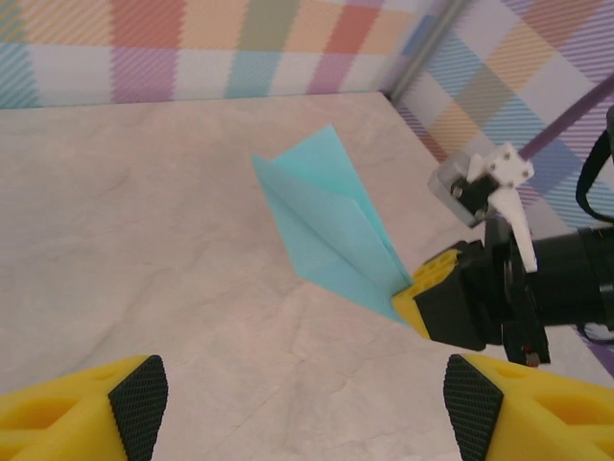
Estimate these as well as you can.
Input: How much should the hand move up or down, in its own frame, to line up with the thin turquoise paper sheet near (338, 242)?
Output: 2.6 in down.
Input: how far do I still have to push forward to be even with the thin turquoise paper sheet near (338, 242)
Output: About 7.7 in.
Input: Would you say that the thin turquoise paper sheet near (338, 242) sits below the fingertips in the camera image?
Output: No.
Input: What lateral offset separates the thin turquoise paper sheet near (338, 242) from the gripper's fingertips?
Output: 1.1 in right.
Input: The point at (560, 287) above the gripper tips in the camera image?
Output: Yes.
